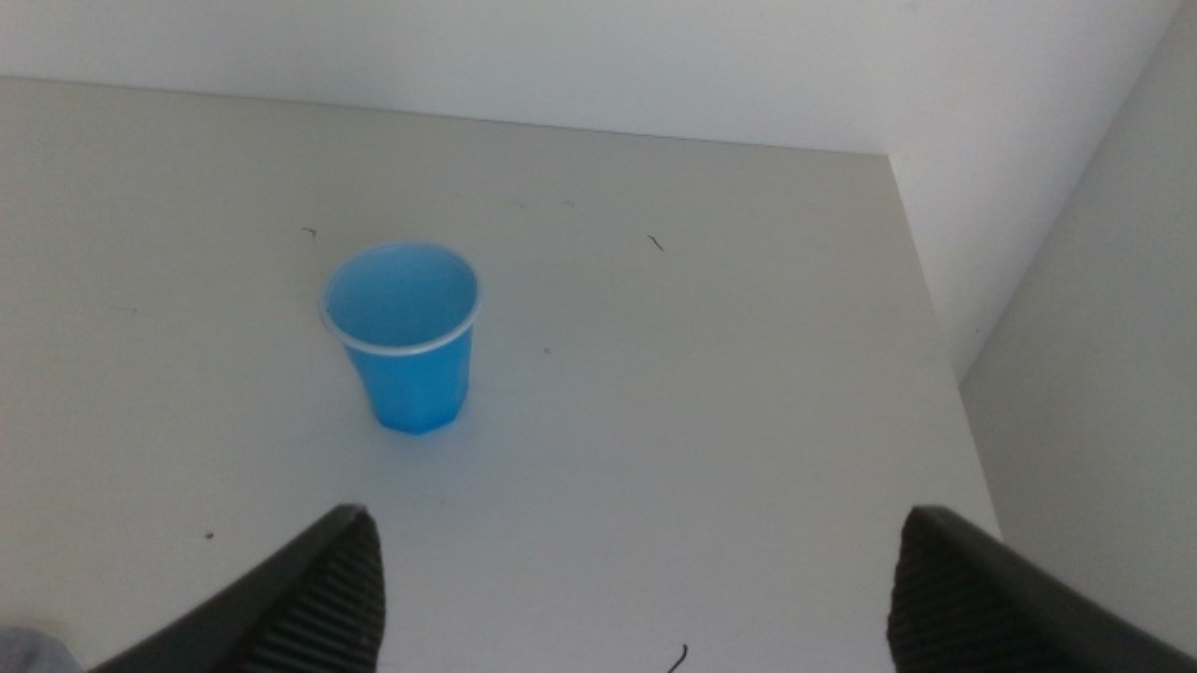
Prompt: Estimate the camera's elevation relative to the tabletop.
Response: 35.9 centimeters

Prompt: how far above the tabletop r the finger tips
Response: 25.1 centimeters

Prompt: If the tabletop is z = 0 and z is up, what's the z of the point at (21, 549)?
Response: 0.0 centimeters

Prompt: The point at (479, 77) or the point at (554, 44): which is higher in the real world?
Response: The point at (554, 44)

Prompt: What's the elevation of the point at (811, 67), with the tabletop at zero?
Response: 6.5 centimeters

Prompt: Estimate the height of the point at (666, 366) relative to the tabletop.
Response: 0.0 centimeters

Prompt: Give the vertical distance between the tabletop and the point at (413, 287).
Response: 6.5 centimeters

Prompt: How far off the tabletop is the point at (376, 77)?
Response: 2.9 centimeters

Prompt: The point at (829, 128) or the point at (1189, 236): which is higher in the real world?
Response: The point at (1189, 236)

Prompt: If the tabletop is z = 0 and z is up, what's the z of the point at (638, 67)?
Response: 5.5 centimeters

